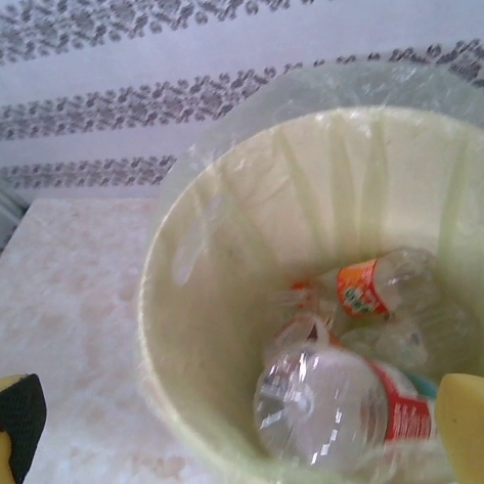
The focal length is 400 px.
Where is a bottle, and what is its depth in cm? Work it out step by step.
Position in the image: (379, 284)
Endpoints: (333, 295), (432, 272)
Size in pixels = √((432 - 333)² + (295 - 272)²) = 102 px
Physical size ≈ 9.8 cm
Distance = focal length × physical size / size in pixels = 400 × 9.8 / 102 = 38.4 cm
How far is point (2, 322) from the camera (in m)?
0.720
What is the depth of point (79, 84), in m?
0.572
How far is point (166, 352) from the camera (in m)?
0.257
